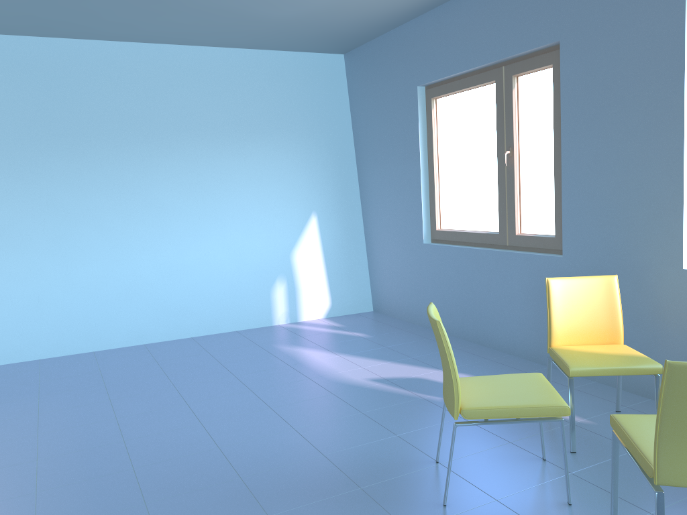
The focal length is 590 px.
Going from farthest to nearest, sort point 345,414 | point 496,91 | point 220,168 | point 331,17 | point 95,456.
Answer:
point 220,168 > point 331,17 > point 496,91 > point 345,414 > point 95,456

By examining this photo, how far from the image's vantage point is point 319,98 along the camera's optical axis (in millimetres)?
5664

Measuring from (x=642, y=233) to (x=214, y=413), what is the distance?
8.13ft

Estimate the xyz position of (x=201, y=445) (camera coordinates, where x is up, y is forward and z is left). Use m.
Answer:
(-0.91, 2.87, 0.68)

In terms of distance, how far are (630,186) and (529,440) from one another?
56.6 inches

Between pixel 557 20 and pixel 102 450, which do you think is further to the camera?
pixel 557 20

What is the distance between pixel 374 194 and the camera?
5551 millimetres

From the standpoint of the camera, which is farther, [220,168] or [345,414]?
[220,168]

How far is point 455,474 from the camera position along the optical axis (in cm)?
245

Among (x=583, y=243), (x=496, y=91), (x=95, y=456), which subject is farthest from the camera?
(x=496, y=91)

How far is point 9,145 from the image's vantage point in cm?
450

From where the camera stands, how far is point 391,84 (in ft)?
16.7

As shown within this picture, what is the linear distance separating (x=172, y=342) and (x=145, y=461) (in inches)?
91.1

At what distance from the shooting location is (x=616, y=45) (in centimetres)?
311

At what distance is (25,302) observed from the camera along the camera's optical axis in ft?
15.0

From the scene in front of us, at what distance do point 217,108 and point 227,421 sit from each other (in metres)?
3.05

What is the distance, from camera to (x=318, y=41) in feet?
17.2

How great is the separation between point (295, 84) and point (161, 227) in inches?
72.4

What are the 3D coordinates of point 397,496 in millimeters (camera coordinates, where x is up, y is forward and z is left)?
(-923, 2297, -208)

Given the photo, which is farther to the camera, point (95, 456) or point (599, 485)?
point (95, 456)

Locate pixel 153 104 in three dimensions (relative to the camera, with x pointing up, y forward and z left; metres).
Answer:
(1.29, 4.99, 1.59)

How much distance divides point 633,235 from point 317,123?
10.8 feet

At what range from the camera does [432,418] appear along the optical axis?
3051mm
